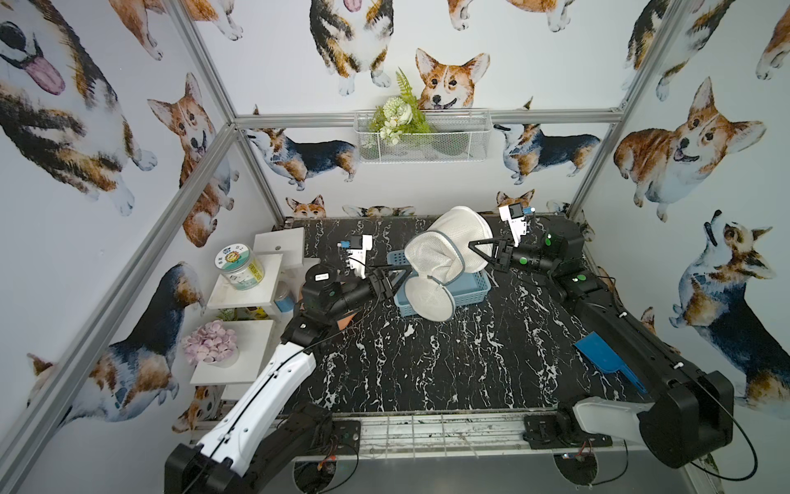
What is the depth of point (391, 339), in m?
0.92
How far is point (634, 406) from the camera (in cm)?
53.4
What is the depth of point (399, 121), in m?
0.80
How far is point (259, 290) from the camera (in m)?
0.77
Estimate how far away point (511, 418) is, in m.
0.79
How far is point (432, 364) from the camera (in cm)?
87.0
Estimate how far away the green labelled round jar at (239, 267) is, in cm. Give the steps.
Physical size: about 9.9 cm
Edge pixels: (224, 282), (254, 252)
Size in the image = sqrt((254 - 224)^2 + (282 - 252)^2) = 42 px
Focal length: about 310 px
Depth = focal length * physical size / size in the image = 310 * 9.9 / 42 = 73.1 cm
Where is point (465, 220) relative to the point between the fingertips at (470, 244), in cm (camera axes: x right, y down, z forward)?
-1.4, -5.4, -1.8
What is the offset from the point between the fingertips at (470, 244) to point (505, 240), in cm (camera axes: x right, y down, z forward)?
6.5, -0.8, -5.5
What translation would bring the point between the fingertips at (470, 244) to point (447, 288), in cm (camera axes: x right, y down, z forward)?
-4.5, 11.1, 6.1
